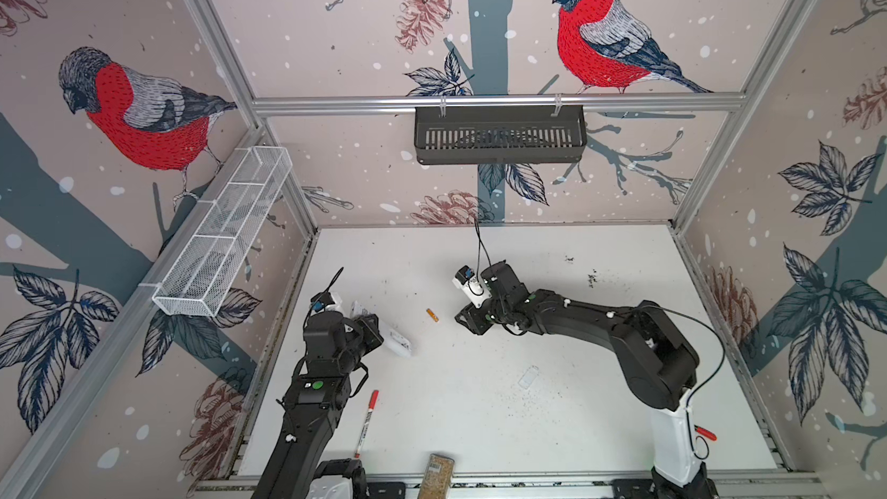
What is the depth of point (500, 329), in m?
0.870
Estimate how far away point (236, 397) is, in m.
0.918
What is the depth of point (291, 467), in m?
0.479
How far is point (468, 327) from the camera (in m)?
0.894
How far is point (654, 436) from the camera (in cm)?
62.8
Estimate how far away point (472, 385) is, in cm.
90.7
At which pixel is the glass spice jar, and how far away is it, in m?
(436, 484), 0.728 m
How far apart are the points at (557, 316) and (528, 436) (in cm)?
33.7
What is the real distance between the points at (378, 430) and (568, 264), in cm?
67.7
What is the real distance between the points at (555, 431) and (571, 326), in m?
0.329
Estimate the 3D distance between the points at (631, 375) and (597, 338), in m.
0.075
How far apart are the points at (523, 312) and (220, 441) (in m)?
0.730
